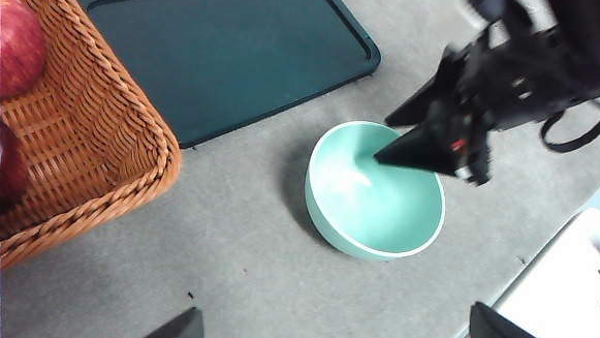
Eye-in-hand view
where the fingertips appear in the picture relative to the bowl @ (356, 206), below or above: below
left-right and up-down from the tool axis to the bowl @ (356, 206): right: 0.016 m; down: 0.078 m
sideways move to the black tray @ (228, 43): left: 0.104 m
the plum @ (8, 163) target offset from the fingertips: left: 0.183 m; up: 0.001 m; forward: 0.147 m
